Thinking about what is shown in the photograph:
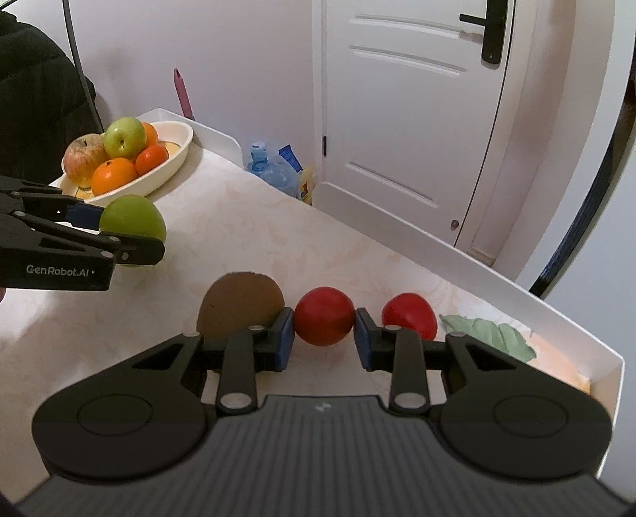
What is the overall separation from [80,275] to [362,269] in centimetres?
17.8

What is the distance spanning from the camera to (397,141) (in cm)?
114.3

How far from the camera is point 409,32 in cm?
82.0

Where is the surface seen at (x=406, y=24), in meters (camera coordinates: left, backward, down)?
(-0.305, -0.806, -0.785)

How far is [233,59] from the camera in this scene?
35.46 inches

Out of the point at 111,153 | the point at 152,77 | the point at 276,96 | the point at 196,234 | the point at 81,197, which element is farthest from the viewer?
the point at 276,96

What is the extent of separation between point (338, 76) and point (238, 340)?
1.311m

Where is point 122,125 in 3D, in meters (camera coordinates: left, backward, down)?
(0.226, -0.261, -0.137)

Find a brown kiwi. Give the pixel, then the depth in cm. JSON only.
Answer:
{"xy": [241, 304], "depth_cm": 15.0}

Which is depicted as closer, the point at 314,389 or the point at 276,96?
the point at 314,389

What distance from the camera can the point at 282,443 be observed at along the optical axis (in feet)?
0.146

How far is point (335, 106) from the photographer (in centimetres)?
125.8

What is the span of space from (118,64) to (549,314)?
1058mm

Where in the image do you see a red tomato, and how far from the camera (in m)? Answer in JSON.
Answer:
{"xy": [324, 316], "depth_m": 0.129}

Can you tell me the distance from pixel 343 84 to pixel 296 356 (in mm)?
1255

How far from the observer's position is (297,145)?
1.397 meters

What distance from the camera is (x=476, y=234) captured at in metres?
1.109

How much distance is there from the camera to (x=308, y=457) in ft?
0.136
